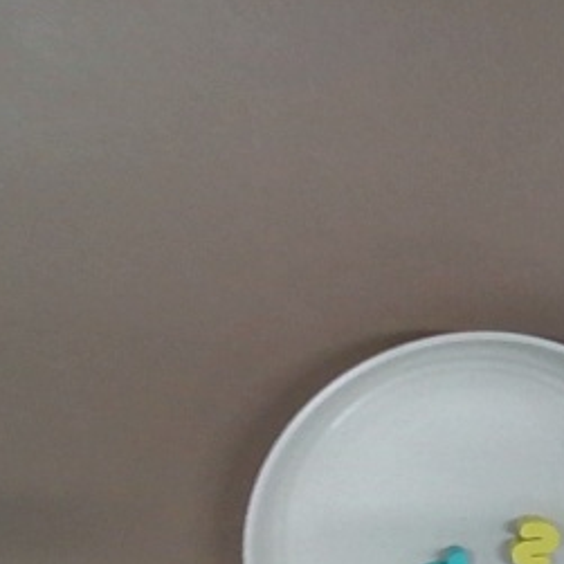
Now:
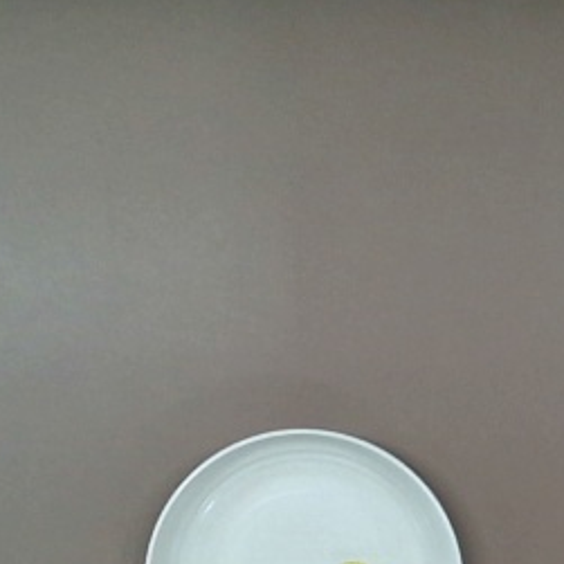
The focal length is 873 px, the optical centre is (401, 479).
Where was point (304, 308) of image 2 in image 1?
[525, 133]
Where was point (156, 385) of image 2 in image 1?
[276, 230]
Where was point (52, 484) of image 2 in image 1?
[104, 365]
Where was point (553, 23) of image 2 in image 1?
out of view
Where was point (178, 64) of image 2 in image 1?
out of view
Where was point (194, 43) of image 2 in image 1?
out of view
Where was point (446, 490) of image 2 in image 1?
out of view
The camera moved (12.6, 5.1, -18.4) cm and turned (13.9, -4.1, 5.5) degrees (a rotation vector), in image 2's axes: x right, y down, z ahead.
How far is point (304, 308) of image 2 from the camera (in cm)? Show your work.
Match in image 1: (525, 133)
Lens distortion: small
With the camera's turn undone = (525, 133) rotated by (-13.9, 4.1, -5.5) degrees = (557, 346)
Disparity in x = 557 − 304 = 253 px
Pixels from centre = 557 − 401 = 156 px
Depth = (focal length × move right − pixels from centre × move ahead) / disparity = (873 × 12.6 − 156 × (-18.4)) / 253 = (10999.8 − (-2870.4)) / 253 = 13870.2 / 253 = 54.8 cm
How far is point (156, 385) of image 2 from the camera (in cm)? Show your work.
Match in image 1: (276, 230)
Lens distortion: small
With the camera's turn undone = (276, 230) rotated by (-13.9, 4.1, -5.5) degrees = (330, 459)
Disparity in x = 330 − 156 = 174 px
Pixels from centre = 330 − 401 = -71 px
Depth = (focal length × move right − pixels from centre × move ahead) / disparity = (873 × 12.6 − (-71) × (-18.4)) / 174 = (10999.8 − 1306.4) / 174 = 9693.4 / 174 = 55.7 cm
